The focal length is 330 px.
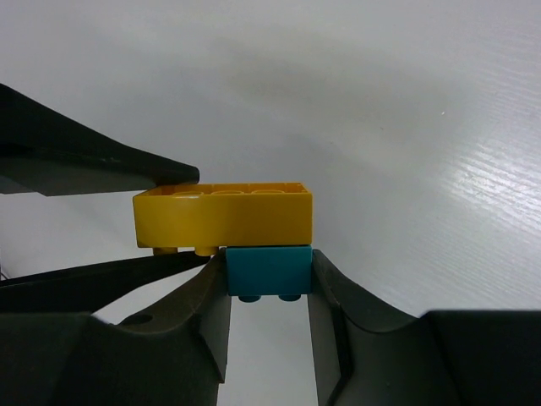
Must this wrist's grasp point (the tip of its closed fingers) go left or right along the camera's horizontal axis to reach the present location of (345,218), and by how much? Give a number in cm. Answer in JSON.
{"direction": "right", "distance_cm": 5.5}

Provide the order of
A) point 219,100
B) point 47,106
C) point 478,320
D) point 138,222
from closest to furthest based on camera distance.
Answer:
point 478,320 < point 138,222 < point 219,100 < point 47,106

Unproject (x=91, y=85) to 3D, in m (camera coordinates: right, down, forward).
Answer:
(-0.188, -0.123, 0.338)

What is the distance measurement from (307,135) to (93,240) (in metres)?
0.28

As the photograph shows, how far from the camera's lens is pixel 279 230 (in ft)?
0.39

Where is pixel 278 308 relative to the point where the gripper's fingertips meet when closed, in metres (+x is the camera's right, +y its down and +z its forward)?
(0.005, 0.066, 0.139)

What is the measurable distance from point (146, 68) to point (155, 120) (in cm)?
4.7

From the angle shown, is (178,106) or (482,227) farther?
(178,106)

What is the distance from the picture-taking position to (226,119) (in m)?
0.28

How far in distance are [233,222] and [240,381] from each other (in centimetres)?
25.9

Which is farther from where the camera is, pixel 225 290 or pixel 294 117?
pixel 294 117

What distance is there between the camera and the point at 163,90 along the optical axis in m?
0.30

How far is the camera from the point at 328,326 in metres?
0.09

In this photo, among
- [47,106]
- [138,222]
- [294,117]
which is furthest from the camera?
[47,106]

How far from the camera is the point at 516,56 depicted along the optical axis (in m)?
0.19

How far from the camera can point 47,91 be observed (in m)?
0.37

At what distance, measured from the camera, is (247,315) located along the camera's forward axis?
0.992 ft

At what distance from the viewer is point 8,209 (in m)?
0.44

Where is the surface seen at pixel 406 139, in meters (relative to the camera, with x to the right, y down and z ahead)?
(0.089, -0.045, 0.223)

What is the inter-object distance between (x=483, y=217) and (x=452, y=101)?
0.08 metres

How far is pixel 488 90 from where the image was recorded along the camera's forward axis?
19.9cm

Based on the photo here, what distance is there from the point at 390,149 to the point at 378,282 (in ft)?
0.32

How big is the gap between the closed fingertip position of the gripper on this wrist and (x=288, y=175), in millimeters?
124

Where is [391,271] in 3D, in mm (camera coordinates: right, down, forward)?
(85, 49, 242)

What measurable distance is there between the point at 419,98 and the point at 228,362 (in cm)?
28.2

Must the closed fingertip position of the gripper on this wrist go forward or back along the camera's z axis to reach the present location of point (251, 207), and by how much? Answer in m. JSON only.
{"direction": "back", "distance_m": 0.031}
